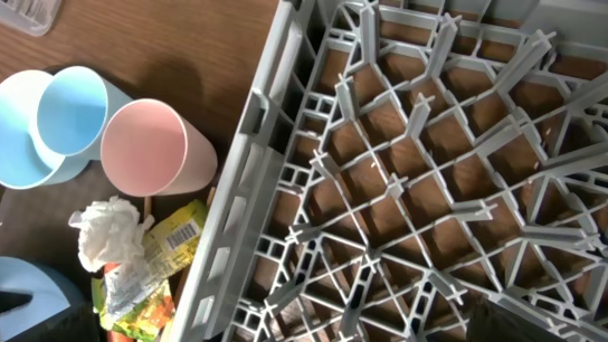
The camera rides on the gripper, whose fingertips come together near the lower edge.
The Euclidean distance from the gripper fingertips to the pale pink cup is 263 millimeters.
